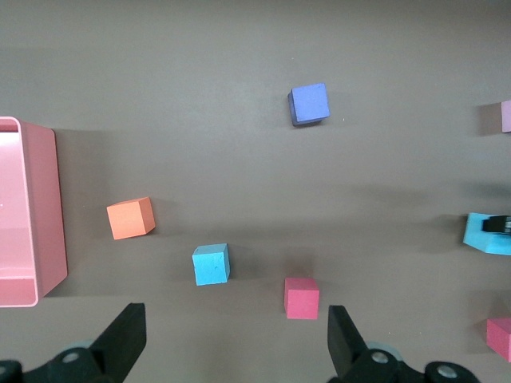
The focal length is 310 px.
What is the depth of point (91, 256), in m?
0.628
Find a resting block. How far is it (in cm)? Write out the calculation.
Position in the image: (497, 327)
Endpoints: (498, 318), (498, 353)
Size in pixels = 353 - 318 = 35 px
True size ≈ 7.0 cm
Distance from the camera = focal length · true size / size in pixels = 310 · 7.0 / 35 = 62.0 cm
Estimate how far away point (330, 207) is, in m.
0.623
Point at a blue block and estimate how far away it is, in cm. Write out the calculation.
Position in the image: (210, 258)
Endpoints: (209, 245), (213, 283)
Size in pixels = √((213 - 209)² + (283 - 245)²) = 38 px
True size ≈ 7.5 cm
Distance from the camera = focal length · true size / size in pixels = 310 · 7.5 / 38 = 61.2 cm
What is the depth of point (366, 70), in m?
0.589
